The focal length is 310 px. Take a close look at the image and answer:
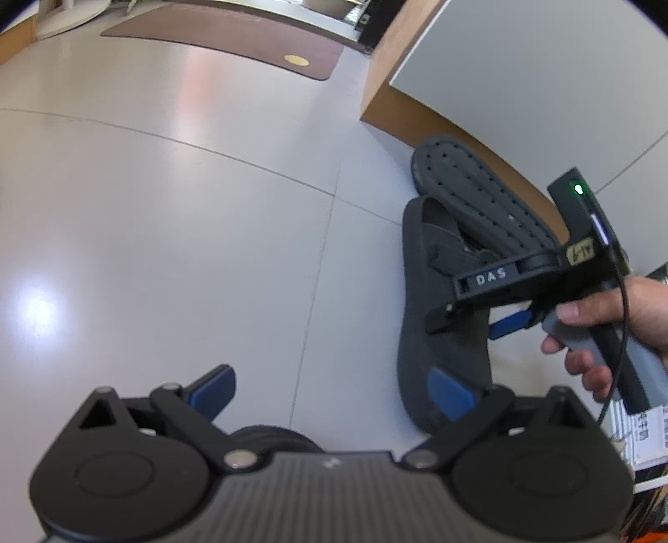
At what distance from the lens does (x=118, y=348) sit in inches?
8.35

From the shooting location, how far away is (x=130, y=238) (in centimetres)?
25.2

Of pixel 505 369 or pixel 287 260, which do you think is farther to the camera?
pixel 505 369

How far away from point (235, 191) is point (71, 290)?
20.7 cm

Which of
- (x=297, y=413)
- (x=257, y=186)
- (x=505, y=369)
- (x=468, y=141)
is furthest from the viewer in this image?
(x=468, y=141)

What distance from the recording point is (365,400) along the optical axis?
0.931ft

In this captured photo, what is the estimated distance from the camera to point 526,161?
467 millimetres

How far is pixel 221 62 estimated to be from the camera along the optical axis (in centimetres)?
43.0

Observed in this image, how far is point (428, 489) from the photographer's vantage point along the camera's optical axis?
0.050m

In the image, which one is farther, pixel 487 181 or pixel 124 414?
pixel 487 181

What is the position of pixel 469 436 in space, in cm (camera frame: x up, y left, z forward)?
(-3.7, -3.5, 6.8)

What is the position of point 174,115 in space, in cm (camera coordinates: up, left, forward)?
(24.9, 22.0, 33.6)

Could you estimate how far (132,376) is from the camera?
209 mm

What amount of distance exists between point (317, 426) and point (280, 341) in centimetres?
8.4

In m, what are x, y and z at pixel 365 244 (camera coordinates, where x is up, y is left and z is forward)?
(0.060, -0.040, 0.366)

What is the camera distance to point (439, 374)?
124mm

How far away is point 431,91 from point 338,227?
299 mm

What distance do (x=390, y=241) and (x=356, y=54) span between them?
2.224ft

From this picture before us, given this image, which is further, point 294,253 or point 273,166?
point 273,166

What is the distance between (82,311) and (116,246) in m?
0.073

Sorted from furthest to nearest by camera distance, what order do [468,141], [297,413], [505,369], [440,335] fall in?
[468,141] > [505,369] > [440,335] > [297,413]

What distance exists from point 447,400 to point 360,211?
314 millimetres

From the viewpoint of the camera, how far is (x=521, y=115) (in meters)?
0.391
